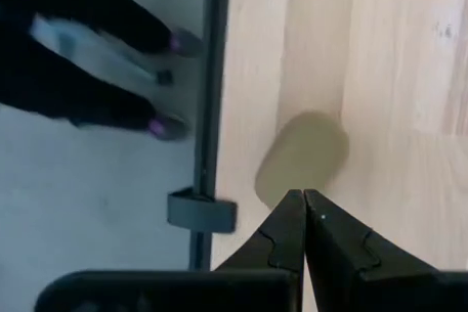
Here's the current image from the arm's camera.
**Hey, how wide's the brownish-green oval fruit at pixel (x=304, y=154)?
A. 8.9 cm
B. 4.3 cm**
B.

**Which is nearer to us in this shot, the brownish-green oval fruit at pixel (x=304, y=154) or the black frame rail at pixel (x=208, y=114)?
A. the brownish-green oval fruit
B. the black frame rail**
A.

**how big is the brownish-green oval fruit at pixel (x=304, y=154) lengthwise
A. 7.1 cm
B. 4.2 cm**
A.

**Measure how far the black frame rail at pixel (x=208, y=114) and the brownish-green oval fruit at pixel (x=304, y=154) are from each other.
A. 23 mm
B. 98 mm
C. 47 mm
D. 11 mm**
B.

